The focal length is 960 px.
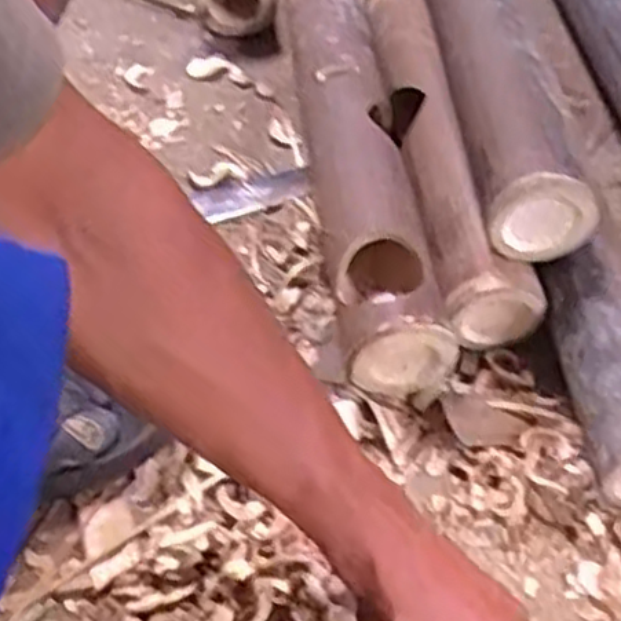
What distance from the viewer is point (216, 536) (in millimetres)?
621

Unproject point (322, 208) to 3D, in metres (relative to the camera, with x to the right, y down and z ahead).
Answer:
(0.011, -0.090, 0.842)

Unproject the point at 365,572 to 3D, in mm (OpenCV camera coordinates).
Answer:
(27, 126, 469)

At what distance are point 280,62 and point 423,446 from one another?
458 millimetres

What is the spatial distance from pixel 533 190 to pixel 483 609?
0.306m

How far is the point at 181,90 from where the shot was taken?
94.5 cm

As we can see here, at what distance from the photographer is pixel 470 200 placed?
0.743 m

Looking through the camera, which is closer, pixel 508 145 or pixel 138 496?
pixel 138 496

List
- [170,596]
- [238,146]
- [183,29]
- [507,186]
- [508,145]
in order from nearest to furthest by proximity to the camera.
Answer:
1. [170,596]
2. [507,186]
3. [508,145]
4. [238,146]
5. [183,29]

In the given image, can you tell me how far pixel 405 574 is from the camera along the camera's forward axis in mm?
471

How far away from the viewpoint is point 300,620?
23.95 inches

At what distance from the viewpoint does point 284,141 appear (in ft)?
2.928

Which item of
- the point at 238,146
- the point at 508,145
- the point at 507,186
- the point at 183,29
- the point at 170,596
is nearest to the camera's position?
the point at 170,596

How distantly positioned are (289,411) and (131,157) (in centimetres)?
13.2

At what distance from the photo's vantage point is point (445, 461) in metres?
0.679

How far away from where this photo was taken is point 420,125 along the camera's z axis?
83.4 cm

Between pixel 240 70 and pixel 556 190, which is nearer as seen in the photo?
pixel 556 190

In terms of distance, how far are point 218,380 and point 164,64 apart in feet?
2.113

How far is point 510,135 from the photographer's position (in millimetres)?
756

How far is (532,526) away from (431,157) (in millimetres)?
325

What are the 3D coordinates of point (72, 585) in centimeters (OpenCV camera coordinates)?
(-14.9, 17.2, 62.1)

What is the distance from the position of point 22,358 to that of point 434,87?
26.02 inches

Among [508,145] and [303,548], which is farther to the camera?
[508,145]
